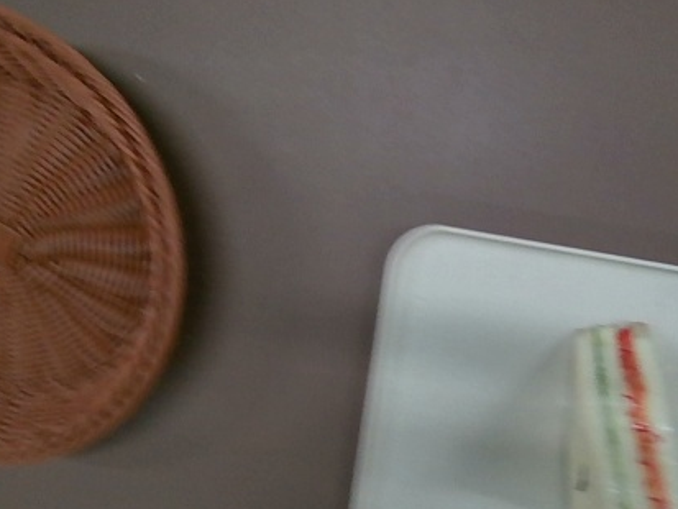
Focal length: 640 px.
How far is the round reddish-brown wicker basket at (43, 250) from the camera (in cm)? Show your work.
Real size ≈ 26.6 cm
Opposite edges: (42, 30), (42, 458)
Apparent size = 458 − 30 = 428 px
Depth = focal length × real size / apparent size = 640 × 26.6 / 428 = 39.8 cm
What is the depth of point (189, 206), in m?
0.437
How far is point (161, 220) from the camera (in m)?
0.380
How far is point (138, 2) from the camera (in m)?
0.411
